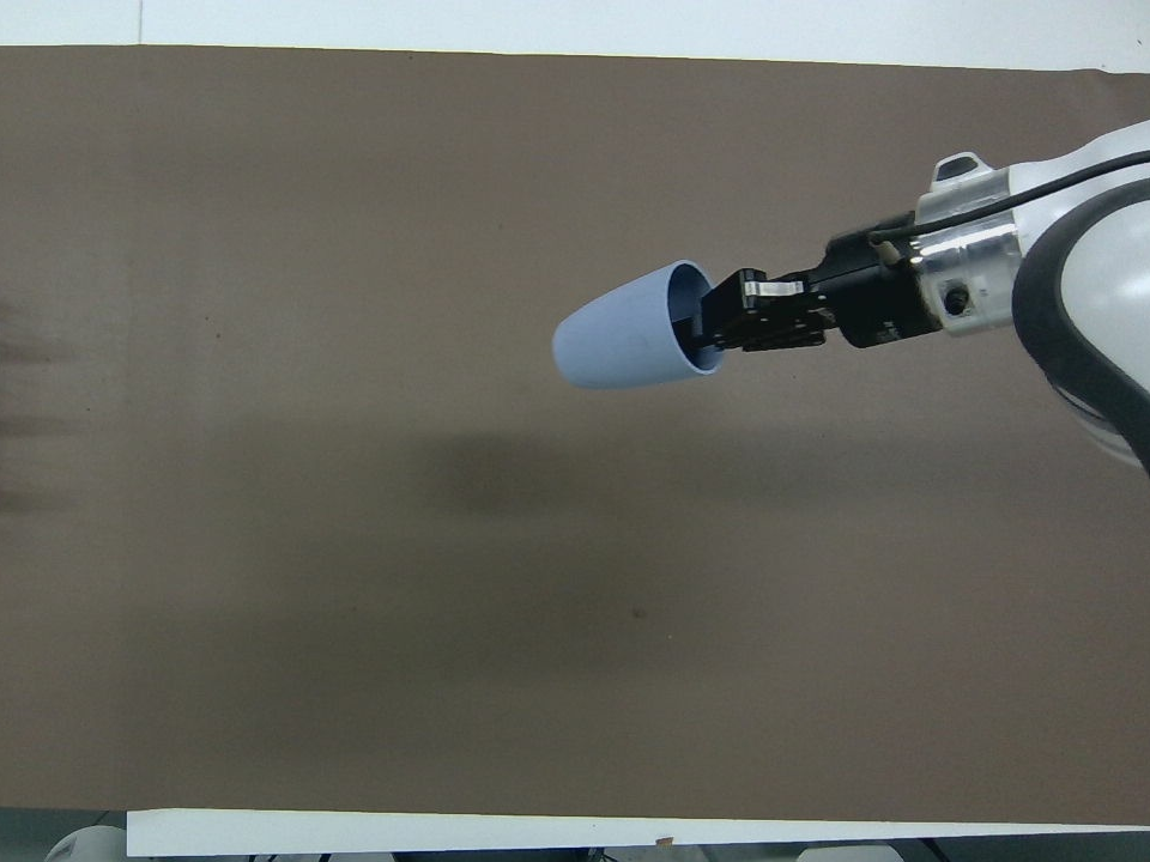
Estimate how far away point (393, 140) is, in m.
0.882
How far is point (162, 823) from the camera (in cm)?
81.5
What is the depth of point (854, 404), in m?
0.853
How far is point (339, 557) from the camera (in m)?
0.842
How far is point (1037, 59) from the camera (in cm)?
89.0
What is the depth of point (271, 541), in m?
0.841
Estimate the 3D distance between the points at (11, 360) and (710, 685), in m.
0.799
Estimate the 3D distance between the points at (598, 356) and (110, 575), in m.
0.573
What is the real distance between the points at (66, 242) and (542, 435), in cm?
54.5
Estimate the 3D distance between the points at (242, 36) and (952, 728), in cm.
104.1
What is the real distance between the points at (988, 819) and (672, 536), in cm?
41.8
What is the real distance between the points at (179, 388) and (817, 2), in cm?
80.7
